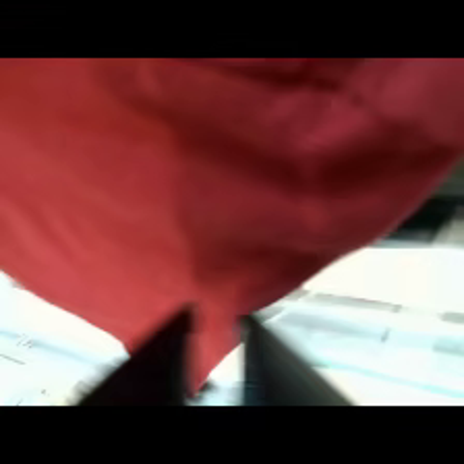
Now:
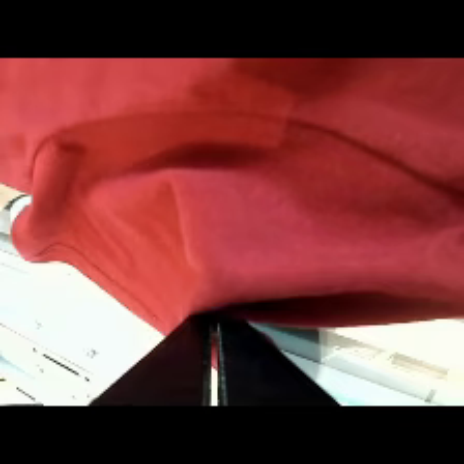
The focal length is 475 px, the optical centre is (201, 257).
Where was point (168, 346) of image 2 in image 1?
on the gripper
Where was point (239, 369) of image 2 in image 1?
on the gripper
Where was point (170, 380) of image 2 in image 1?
on the gripper
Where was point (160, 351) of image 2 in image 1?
on the gripper
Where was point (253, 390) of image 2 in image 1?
on the gripper
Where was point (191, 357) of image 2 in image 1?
on the gripper
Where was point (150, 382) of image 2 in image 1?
on the gripper
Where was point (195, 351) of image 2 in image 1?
on the gripper
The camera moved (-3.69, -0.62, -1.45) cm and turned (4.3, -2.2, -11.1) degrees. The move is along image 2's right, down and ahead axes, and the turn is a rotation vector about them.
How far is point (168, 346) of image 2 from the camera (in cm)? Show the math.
Same point in image 1: it moves with the camera, so can't triangulate
Depth ~ 12.6 cm
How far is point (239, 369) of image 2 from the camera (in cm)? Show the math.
Same point in image 1: it moves with the camera, so can't triangulate
Depth ~ 11.5 cm
